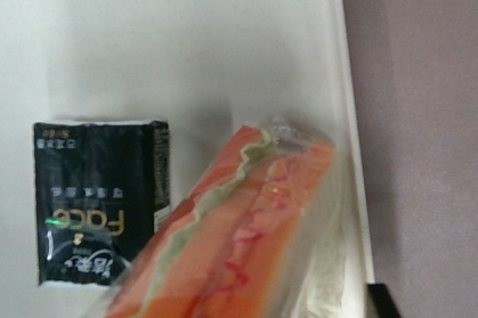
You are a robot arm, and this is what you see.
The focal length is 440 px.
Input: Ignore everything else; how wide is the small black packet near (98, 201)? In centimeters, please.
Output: 5.5 cm
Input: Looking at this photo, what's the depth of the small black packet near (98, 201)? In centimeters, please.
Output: 18.4 cm
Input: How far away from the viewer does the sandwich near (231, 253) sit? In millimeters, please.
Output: 123 mm
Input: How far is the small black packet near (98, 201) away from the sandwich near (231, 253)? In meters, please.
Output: 0.088 m
